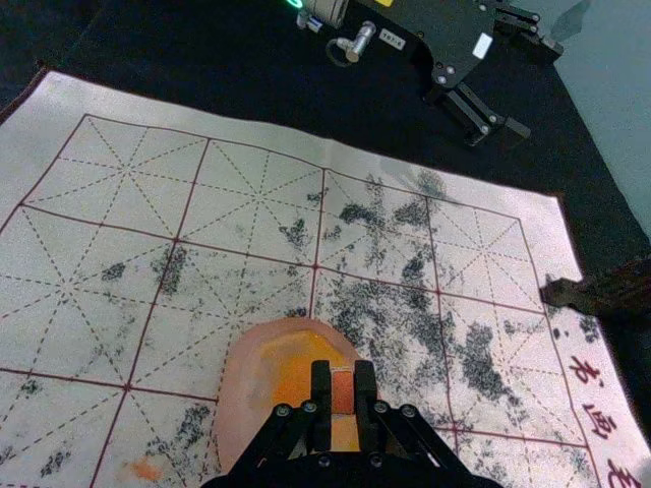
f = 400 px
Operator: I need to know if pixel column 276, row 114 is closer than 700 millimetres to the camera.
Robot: yes
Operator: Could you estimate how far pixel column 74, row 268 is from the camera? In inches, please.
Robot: Approximately 9.6 inches.
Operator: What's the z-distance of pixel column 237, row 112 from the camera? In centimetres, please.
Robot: Close to 35.9 centimetres.
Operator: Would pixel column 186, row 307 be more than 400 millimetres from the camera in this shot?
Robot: no
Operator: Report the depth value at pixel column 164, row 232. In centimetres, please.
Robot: I'd estimate 27.5 centimetres.
